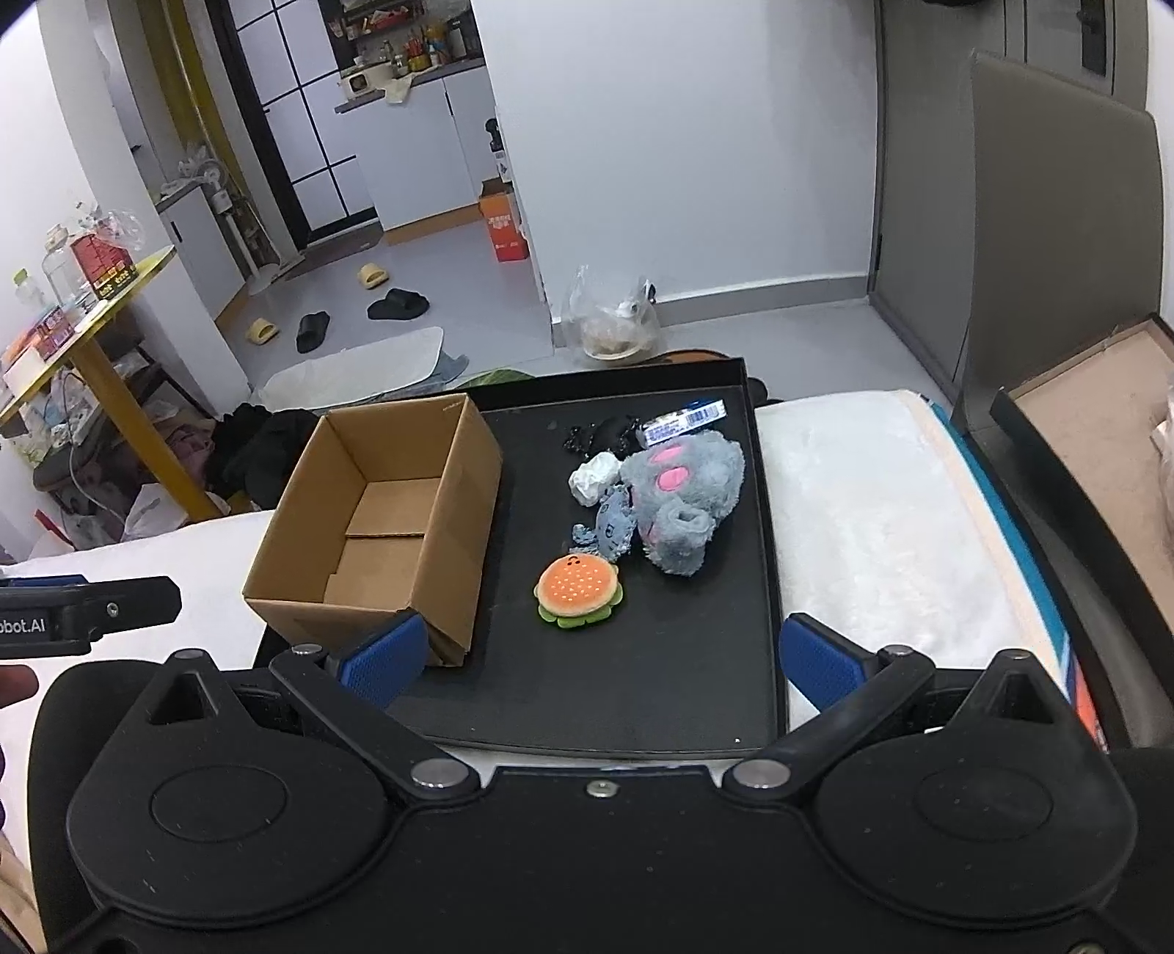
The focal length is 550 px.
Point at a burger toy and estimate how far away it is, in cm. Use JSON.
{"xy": [577, 591], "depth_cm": 36.9}
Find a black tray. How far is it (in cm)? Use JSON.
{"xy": [682, 674], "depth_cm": 34.5}
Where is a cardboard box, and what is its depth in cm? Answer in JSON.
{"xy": [381, 521], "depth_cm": 46.6}
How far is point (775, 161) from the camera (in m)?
1.090
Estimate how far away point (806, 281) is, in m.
1.338
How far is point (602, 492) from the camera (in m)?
0.429
